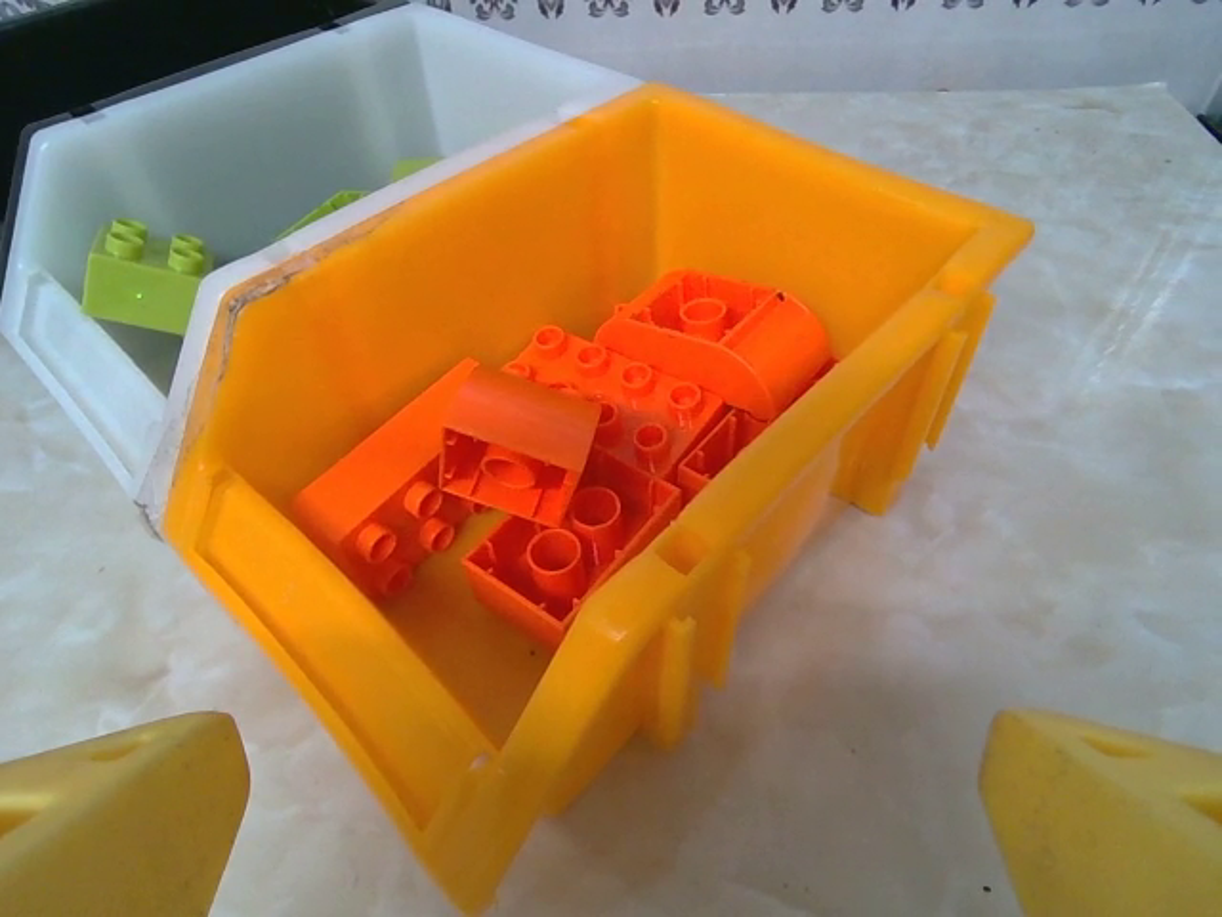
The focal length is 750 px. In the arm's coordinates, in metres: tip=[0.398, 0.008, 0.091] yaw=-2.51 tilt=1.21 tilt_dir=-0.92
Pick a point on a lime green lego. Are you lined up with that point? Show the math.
Lime green lego: pixel (142, 281)
Where the gripper would land, going straight down: (637, 912)
Gap right in the image ≈ -0.140 m
Gap up in the image ≈ 0.153 m
Image right, in the arm's axes = (cos(yaw), sin(yaw)) = (cos(-2.51), sin(-2.51)) = (-0.807, -0.590)
Image up, in the arm's axes = (-sin(yaw), cos(yaw)) = (0.590, -0.807)
Move = gap right * image right + gap up * image up = -0.140 * (-0.807, -0.590) + 0.153 * (0.590, -0.807) = (0.203, -0.041) m
Goal = tip + move = (0.398, 0.008) + (0.203, -0.041) = (0.601, -0.033) m
Length of the move = sqrt(0.203^2 + (-0.041)^2) = 0.207 m
Lined up (within 0.02 m)? 0.207 >= 0.02, so no
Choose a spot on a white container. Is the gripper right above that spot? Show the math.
White container: pixel (222, 157)
Where the gripper would land, going straight down: (637, 912)
Gap right in the image ≈ -0.132 m
Gap up in the image ≈ 0.212 m
Image right, in the arm's axes = (cos(yaw), sin(yaw)) = (cos(-2.51), sin(-2.51)) = (-0.807, -0.590)
Image up, in the arm's axes = (-sin(yaw), cos(yaw)) = (0.590, -0.807)
Move = gap right * image right + gap up * image up = -0.132 * (-0.807, -0.590) + 0.212 * (0.590, -0.807) = (0.232, -0.093) m
Goal = tip + move = (0.398, 0.008) + (0.232, -0.093) = (0.630, -0.085) m
Length of the move = sqrt(0.232^2 + (-0.093)^2) = 0.250 m
Lined up (within 0.02 m)? 0.250 >= 0.02, so no
